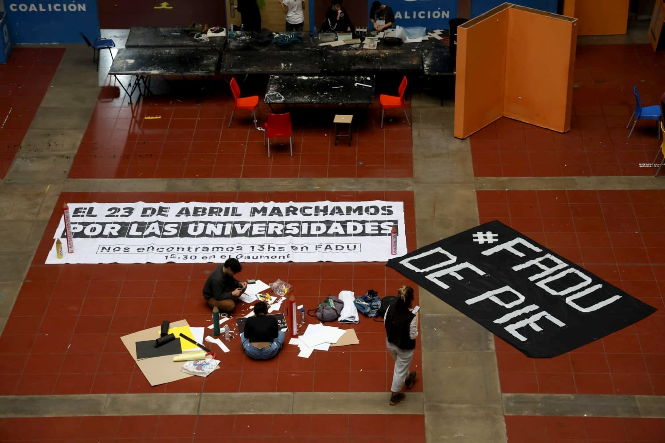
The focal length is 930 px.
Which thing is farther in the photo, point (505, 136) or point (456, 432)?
point (505, 136)

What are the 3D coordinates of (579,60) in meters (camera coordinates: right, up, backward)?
(5.36, 3.50, -20.27)

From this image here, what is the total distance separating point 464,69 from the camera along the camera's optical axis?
677 inches

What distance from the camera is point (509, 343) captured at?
1338 cm

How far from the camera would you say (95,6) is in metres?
20.9

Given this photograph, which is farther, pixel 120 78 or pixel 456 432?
pixel 120 78

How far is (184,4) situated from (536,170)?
10.7 m

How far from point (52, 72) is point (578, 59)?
1143 centimetres

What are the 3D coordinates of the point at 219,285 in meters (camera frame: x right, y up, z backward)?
(-1.68, -0.95, -13.85)

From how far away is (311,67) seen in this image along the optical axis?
18859 mm

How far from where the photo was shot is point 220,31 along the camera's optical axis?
66.0ft

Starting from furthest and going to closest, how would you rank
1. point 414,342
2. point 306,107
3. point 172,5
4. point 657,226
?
point 172,5
point 306,107
point 657,226
point 414,342

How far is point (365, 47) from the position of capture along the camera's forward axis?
63.9ft

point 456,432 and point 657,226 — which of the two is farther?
point 657,226

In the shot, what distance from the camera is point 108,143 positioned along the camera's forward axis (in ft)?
59.4

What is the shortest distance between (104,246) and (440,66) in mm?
7689

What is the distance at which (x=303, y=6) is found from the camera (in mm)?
21094

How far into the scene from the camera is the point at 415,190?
653 inches

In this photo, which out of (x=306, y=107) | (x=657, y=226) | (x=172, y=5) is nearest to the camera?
(x=657, y=226)

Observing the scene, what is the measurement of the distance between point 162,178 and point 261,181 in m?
1.82

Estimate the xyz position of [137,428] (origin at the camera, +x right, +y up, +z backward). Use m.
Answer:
(-2.57, -2.73, -12.28)

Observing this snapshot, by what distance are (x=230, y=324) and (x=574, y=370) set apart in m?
4.99

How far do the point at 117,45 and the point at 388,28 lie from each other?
20.3ft
